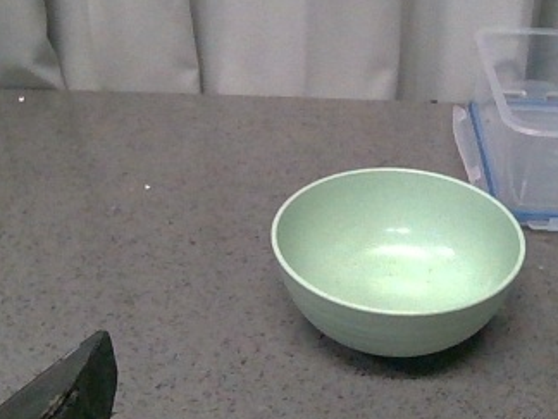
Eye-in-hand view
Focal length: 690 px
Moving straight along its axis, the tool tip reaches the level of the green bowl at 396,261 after 10.7 in.
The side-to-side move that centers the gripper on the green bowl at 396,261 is 1.3 in to the right.
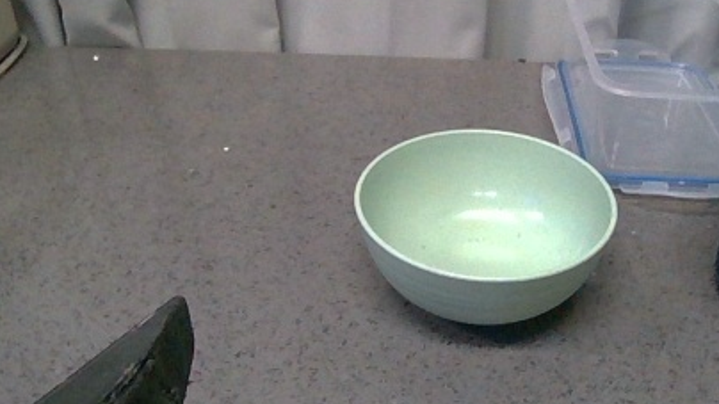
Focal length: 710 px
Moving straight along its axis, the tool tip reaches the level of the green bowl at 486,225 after 10.7 in.
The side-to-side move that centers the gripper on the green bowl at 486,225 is 1.4 in to the right.
